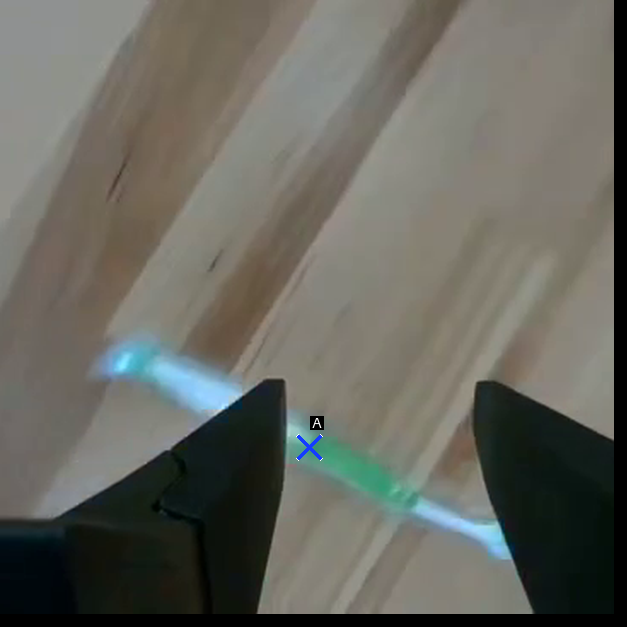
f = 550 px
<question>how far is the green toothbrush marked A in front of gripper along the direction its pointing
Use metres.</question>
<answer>0.079</answer>
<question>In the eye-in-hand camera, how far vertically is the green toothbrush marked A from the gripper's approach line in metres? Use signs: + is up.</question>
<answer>-0.062</answer>
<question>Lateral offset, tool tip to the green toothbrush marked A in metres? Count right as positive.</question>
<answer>-0.017</answer>
